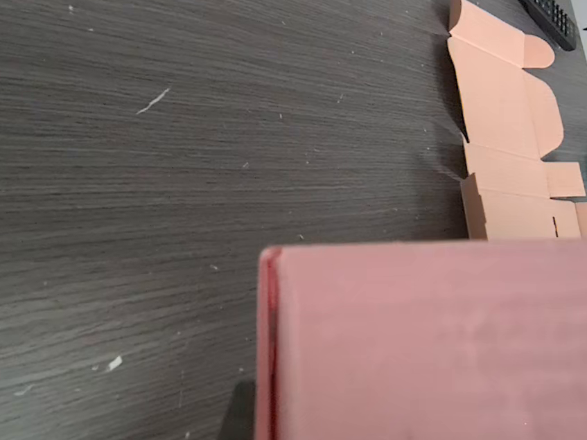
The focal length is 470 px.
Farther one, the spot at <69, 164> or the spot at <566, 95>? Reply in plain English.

Of the spot at <69, 164> and the spot at <566, 95>, the one sitting further away is the spot at <566, 95>.

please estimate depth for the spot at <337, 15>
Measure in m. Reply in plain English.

In camera coordinates, the spot at <337, 15> has a depth of 0.333 m.

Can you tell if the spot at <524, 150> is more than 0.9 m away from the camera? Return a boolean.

False

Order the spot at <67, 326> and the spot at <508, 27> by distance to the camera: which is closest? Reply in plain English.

In the comparison between the spot at <67, 326> and the spot at <508, 27>, the closer to the camera is the spot at <67, 326>.

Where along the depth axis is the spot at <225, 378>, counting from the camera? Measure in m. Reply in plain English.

Looking through the camera, the spot at <225, 378> is about 0.241 m away.

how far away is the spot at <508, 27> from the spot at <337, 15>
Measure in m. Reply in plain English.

The direct distance between the spot at <337, 15> and the spot at <508, 27> works out to 0.265 m.

